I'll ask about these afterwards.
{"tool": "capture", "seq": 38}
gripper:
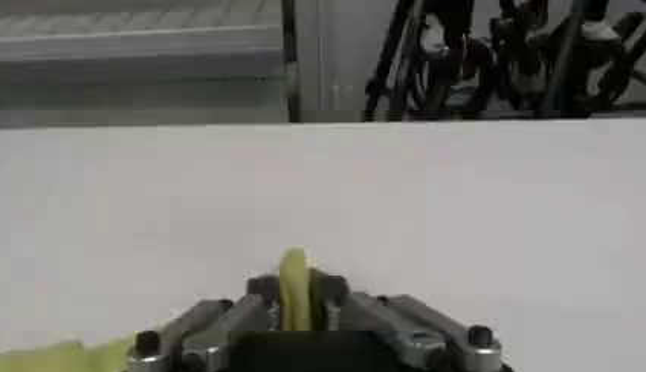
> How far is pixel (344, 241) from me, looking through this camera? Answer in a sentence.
Relative to the camera, pixel (344, 241) sits at a depth of 25.5 centimeters.
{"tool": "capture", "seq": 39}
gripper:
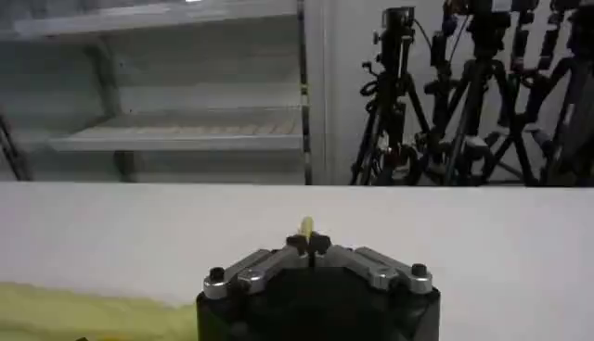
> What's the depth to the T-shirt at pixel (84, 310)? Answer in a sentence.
The T-shirt at pixel (84, 310) is at a depth of 26.6 centimeters.
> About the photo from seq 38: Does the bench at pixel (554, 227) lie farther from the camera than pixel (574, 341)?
Yes
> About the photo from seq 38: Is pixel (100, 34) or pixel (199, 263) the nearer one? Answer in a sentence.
Of pixel (100, 34) and pixel (199, 263), the lower depth value goes to pixel (199, 263).
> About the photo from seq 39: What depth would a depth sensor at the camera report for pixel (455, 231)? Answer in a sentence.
Relative to the camera, pixel (455, 231) sits at a depth of 34.6 centimeters.
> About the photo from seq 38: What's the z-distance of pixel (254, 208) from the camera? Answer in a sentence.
The depth of pixel (254, 208) is 28.0 centimeters.
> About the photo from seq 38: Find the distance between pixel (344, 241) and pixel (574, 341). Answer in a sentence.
Pixel (344, 241) and pixel (574, 341) sit about 10.7 centimeters from each other.
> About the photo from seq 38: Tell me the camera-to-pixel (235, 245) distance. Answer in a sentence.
Pixel (235, 245) sits 25.4 centimeters from the camera.
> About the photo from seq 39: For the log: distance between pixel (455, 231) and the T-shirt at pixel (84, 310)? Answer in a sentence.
In the real scene, pixel (455, 231) and the T-shirt at pixel (84, 310) are separated by 37.7 centimeters, point to point.
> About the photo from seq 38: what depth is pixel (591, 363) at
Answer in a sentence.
Pixel (591, 363) lies at roughly 19.5 centimeters from the camera.
